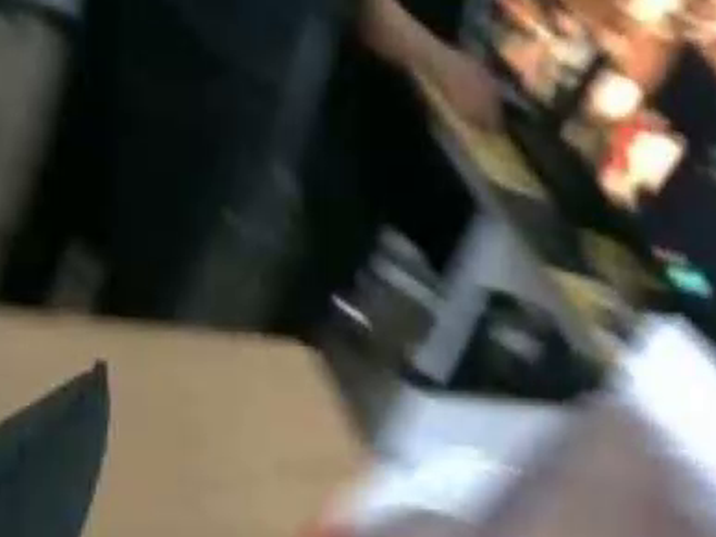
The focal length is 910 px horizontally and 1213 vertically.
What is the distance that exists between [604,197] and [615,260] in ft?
0.305

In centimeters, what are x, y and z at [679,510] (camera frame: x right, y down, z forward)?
(15.2, 8.5, 41.7)

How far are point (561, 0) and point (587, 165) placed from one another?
23.4 centimetres

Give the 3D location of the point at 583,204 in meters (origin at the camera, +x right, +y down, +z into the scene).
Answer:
(0.399, -0.083, 1.617)

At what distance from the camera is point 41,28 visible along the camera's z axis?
2915mm

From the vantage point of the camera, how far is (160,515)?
670 millimetres

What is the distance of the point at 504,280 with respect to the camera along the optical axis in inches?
59.66

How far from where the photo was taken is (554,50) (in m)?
1.650

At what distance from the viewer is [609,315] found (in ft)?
4.672

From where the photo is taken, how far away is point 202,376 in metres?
0.814

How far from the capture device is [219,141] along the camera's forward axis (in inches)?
44.02

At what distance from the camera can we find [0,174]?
2311mm

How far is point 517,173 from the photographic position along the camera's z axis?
1.659 metres

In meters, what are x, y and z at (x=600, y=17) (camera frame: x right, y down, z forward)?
(0.417, -0.319, 1.598)
